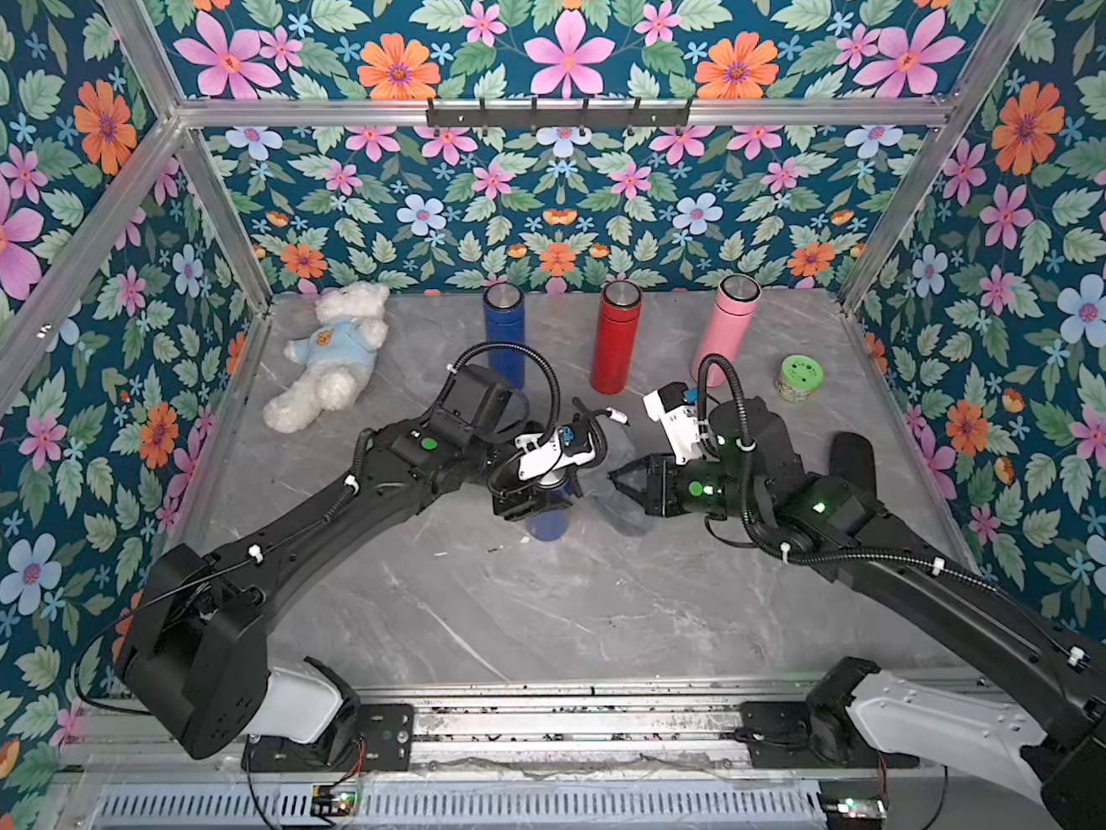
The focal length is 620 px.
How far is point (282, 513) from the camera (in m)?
0.948
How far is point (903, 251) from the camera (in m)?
1.110
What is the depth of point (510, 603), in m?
0.862
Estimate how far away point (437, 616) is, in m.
0.851
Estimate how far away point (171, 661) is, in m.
0.440
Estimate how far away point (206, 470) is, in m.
1.038
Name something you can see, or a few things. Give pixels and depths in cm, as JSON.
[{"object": "green round lid container", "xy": [800, 376], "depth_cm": 104.4}, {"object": "white teddy bear toy", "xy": [332, 361], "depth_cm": 103.3}, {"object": "black oval case", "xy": [852, 457], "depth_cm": 98.8}, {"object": "black hook rail", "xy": [535, 118], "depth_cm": 93.5}]
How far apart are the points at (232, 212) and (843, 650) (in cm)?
118.0
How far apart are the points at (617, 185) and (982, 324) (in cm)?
60.1
